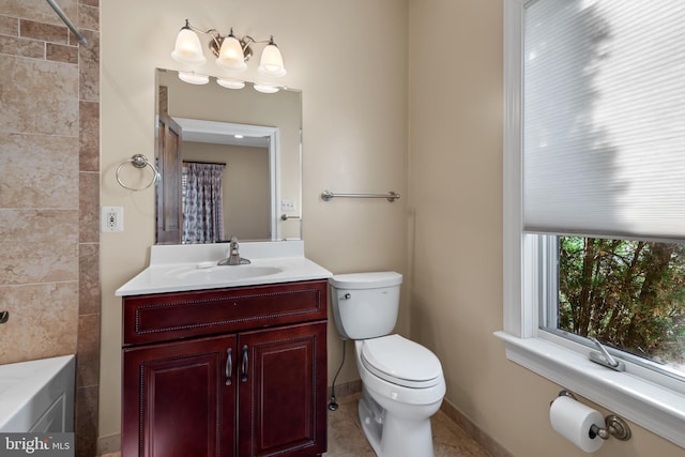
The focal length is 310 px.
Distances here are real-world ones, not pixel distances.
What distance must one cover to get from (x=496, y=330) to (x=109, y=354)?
1845 millimetres

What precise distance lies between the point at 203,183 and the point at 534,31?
1.68 meters

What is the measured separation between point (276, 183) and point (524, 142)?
125cm

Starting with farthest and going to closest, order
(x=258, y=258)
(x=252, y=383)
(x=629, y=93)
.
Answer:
(x=258, y=258)
(x=252, y=383)
(x=629, y=93)

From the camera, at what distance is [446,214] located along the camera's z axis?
1790mm

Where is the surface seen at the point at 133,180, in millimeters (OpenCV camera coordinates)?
(-1019, -235, 1529)

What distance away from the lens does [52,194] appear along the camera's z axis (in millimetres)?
1418

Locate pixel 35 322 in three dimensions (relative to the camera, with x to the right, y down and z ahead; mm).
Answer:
(-1379, 424, 1412)

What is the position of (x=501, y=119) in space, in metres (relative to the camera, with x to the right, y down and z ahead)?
(0.73, -0.50, 1.44)

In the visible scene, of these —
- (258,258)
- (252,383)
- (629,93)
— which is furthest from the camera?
(258,258)

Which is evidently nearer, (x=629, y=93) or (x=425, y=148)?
(x=629, y=93)

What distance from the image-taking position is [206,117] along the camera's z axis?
1679mm

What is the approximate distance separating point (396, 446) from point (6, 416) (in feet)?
4.63

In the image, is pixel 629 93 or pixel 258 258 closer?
pixel 629 93

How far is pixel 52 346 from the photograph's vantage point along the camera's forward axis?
1431 mm

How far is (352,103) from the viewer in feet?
6.50

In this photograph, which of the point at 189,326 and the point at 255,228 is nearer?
the point at 189,326

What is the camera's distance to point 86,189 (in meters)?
1.46

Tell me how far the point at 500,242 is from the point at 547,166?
39 cm

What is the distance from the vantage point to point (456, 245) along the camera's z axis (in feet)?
5.65

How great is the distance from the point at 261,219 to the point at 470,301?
3.99 ft

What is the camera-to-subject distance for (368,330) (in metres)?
1.75

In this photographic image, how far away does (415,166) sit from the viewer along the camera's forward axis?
2064mm
